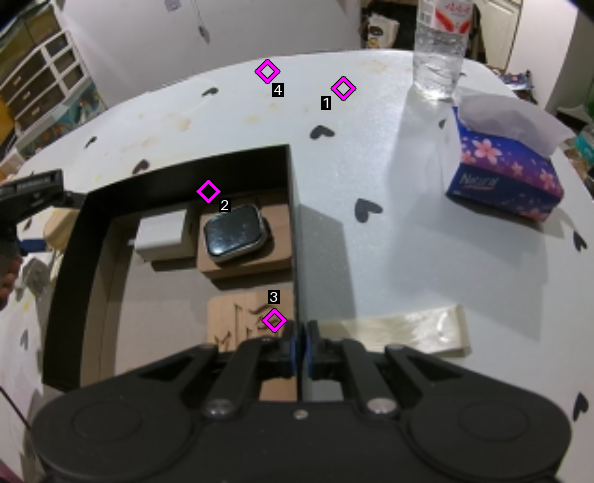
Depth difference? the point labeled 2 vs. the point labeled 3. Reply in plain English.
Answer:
Roughly 1.7 inches farther from the camera.
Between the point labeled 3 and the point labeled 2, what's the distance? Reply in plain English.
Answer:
Roughly 4.8 inches in a straight line.
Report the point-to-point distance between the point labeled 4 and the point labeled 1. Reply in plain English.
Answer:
Somewhere around 5.6 inches.
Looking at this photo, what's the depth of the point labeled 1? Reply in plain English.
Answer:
The camera is 12.8 inches from the point labeled 1.
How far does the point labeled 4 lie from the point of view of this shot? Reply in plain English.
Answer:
About 14.7 inches.
